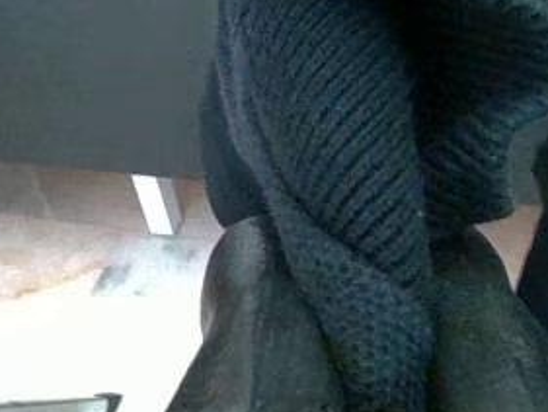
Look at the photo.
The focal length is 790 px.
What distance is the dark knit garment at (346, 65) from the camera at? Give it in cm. 6.5 cm.
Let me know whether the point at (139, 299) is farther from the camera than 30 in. Yes.
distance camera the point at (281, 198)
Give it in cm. 6.9 cm.
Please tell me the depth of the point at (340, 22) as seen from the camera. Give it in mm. 65 mm.
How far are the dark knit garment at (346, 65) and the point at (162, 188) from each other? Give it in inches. 41.1 in.
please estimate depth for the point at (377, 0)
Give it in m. 0.066 m.
